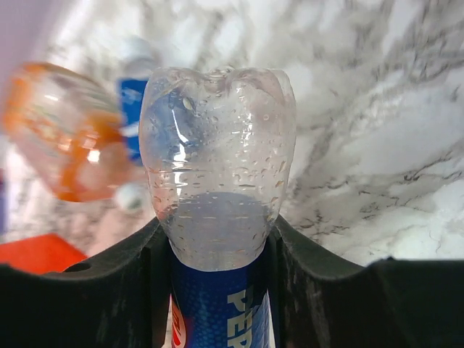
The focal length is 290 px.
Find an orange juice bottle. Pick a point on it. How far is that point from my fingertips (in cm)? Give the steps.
Where the fingertips would meet: at (223, 213), depth ≈ 14.9 cm
Orange juice bottle: at (61, 119), depth ≈ 27.8 cm
Forward = object depth − fingertip depth = 27.8 − 14.9 = 12.9 cm
Right of the fingertips ≈ -16.5 cm
Down from the fingertips ≈ -7.5 cm
Straight-line distance = √(forward² + right² + down²) = √(12.9² + (-16.5)² + (-7.5)²) = 22.2 cm
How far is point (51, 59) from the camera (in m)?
0.38
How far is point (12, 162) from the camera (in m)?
0.45
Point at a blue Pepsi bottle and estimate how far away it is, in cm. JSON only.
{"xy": [216, 135], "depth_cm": 10.4}
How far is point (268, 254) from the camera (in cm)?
11.6
